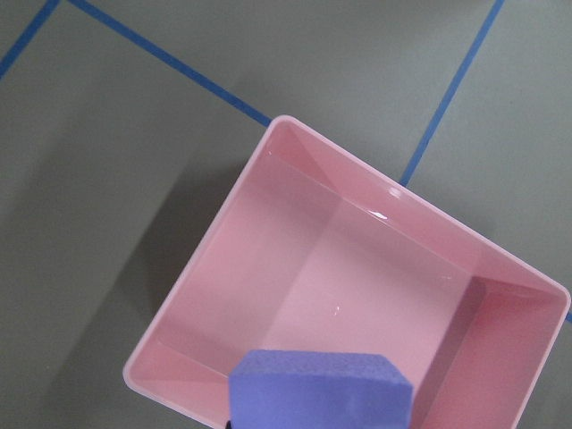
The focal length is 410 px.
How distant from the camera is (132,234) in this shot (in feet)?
1.316

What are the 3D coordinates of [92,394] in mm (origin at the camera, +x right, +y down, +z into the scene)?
(-183, 168, 391)

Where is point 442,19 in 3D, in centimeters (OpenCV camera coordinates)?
(18.0, -22.6, 47.4)

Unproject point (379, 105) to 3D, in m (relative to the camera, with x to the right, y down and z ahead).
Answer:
(0.103, -0.121, 0.456)

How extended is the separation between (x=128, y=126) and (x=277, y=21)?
0.190 meters

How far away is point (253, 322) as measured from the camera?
1.379 feet

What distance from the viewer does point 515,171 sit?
1.597 ft

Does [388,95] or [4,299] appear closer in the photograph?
[4,299]

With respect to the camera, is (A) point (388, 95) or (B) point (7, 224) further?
(A) point (388, 95)

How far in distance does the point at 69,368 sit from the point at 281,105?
329mm

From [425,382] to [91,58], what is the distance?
0.481 m

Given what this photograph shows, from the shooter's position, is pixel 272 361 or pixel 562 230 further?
pixel 562 230

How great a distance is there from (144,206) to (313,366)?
0.305 m

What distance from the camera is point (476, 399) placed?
40.7 cm

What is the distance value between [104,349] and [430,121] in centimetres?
41.5

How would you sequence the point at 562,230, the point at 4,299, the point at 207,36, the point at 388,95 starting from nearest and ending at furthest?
the point at 4,299, the point at 207,36, the point at 388,95, the point at 562,230

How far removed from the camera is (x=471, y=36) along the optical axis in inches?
18.93

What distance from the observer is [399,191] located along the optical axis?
14.48 inches

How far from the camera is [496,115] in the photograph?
1.588ft

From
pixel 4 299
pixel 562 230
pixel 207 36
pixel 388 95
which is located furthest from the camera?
pixel 562 230

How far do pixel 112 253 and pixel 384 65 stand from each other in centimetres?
34.7

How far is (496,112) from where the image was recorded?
0.484 metres

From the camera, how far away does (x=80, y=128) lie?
1.302 ft
